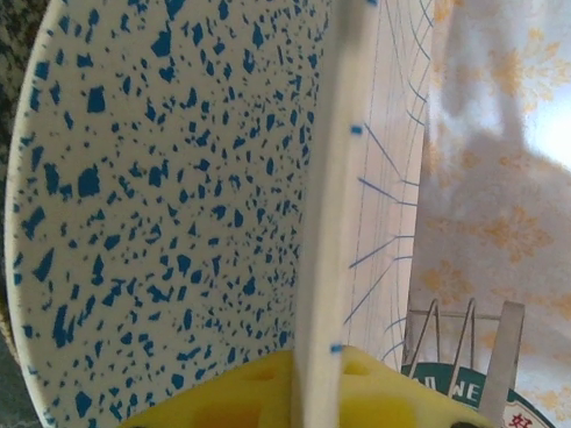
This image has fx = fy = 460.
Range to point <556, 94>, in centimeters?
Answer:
Looks like 30.8 cm.
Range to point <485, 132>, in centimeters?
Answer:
Looks like 34.8 cm.
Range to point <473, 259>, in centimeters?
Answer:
Looks like 42.2 cm.
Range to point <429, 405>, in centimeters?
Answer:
Looks like 6.7 cm.
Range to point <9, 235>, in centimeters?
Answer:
Looks like 9.0 cm.
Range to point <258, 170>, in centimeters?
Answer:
Looks like 17.1 cm.
